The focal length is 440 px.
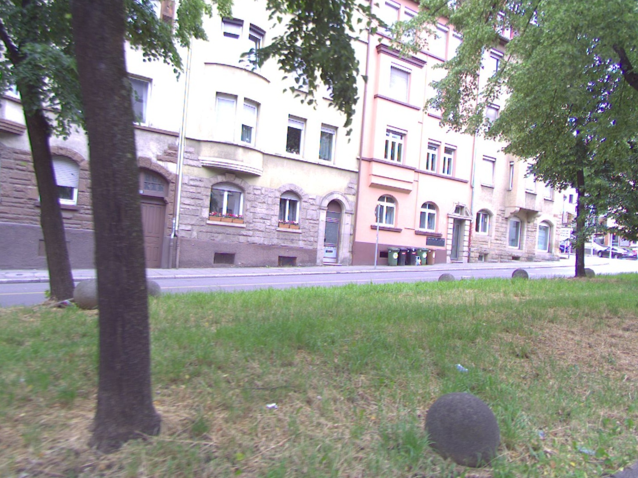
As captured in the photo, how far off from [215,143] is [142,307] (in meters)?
13.1

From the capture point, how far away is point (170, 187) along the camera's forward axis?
17.4 m

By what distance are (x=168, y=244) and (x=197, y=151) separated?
3.86 meters

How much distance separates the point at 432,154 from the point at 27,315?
23.7 metres

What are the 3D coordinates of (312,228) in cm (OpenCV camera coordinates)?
(-34, -49, 2130)

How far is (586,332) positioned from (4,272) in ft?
47.9

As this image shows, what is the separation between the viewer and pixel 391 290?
28.4ft

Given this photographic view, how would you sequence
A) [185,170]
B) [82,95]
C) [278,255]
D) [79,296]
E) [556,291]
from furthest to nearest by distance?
[278,255] > [185,170] > [556,291] > [79,296] > [82,95]

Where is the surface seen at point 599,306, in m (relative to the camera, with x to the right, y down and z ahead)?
(5.21, 1.20, 8.42)

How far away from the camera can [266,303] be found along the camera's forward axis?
22.7 feet

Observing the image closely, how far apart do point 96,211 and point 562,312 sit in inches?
297

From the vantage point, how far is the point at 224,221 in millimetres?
18738

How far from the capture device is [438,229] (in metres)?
26.1

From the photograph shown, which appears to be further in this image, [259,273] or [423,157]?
[423,157]

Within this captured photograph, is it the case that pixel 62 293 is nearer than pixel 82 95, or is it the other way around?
pixel 82 95

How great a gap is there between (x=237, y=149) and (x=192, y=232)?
3.88 m

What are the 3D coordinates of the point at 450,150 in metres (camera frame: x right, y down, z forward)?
(7.84, -5.13, 26.88)

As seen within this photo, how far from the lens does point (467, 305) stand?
7237 mm

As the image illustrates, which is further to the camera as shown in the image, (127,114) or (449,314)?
(449,314)

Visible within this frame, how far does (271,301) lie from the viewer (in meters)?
7.11

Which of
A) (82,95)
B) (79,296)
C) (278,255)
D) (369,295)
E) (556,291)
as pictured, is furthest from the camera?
(278,255)

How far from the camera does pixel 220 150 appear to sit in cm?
1813

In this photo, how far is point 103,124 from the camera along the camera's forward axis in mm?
2632
